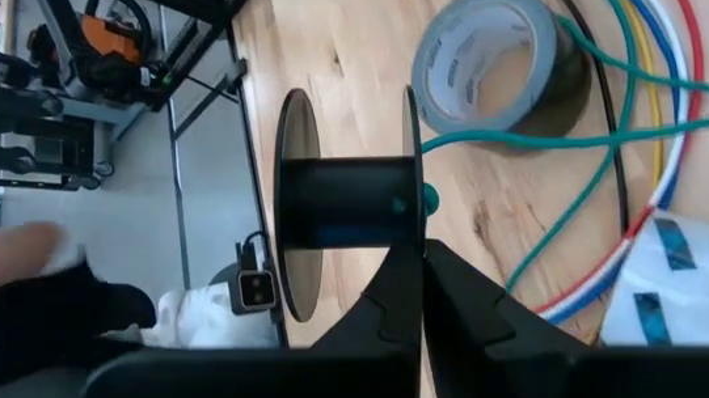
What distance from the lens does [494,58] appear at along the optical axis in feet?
1.094

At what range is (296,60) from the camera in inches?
21.14

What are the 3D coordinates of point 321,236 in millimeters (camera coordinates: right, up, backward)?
(-9, -10, -121)

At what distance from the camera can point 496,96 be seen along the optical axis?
1.104 ft

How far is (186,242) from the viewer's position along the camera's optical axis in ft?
7.417

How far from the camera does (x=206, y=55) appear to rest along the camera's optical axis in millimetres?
720

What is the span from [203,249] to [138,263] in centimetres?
83.6

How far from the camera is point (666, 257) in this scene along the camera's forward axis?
0.605ft

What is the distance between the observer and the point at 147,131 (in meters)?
2.780

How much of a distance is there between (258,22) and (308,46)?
13.6 cm

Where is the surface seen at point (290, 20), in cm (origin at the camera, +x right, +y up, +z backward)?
(-8.4, 23.6, -55.5)

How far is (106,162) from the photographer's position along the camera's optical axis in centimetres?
321.0

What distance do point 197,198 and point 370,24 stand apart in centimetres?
196.0

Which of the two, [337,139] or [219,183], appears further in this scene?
[219,183]

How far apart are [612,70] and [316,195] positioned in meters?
0.263

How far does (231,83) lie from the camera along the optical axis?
2.096ft

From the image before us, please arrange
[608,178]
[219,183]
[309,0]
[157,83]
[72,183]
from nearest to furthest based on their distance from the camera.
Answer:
[608,178]
[309,0]
[157,83]
[219,183]
[72,183]

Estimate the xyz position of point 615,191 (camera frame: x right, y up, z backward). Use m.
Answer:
(0.174, 0.005, -0.272)

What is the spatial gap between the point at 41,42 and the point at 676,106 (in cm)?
327.8

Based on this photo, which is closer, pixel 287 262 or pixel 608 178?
pixel 287 262

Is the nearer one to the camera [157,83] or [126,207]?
[157,83]

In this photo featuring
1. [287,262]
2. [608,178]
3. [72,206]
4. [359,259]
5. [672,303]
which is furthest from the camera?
[72,206]

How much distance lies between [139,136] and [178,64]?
240.4 centimetres
